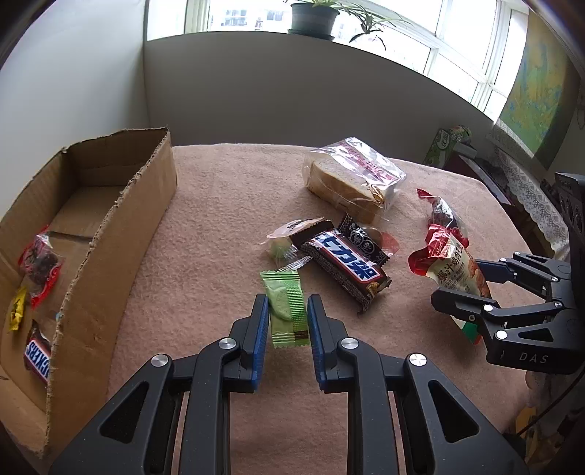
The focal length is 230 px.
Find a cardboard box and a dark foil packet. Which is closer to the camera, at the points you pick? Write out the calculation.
Cardboard box: pixel (104, 193), depth ≈ 18.4 cm
Dark foil packet: pixel (360, 276), depth ≈ 14.8 cm
Compare the depths: 14.8 < 18.4
Closer to the camera: dark foil packet
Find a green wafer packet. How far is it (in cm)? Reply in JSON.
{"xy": [289, 329], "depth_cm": 11.3}
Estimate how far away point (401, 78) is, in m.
0.552
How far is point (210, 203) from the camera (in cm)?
19.6
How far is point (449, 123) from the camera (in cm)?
69.2
